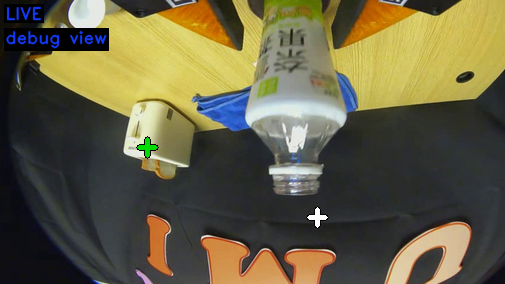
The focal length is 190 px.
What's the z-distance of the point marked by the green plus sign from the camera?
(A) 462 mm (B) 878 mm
(A) 462 mm
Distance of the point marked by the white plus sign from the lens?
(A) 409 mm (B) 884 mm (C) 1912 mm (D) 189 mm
(A) 409 mm
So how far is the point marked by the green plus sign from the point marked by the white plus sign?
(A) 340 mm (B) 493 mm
(B) 493 mm
